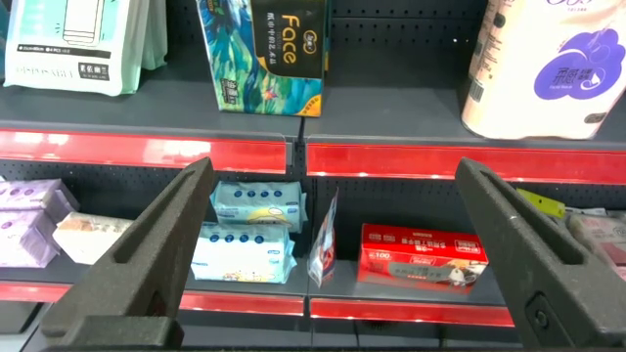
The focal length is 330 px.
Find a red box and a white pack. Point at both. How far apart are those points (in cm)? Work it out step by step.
Red box: pixel (425, 259), depth ≈ 62.5 cm
White pack: pixel (549, 68), depth ≈ 33.3 cm
Difference in the image plane ≈ 26.8 cm
Depth difference = 62.5 - 33.3 = 29.2 cm
Distance = sqrt(difference in the image plane^2 + depth difference^2) = sqrt(26.8^2 + 29.2^2) = 39.6 cm
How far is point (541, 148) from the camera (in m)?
0.38
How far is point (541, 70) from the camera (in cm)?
33.5
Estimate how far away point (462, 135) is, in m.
0.40
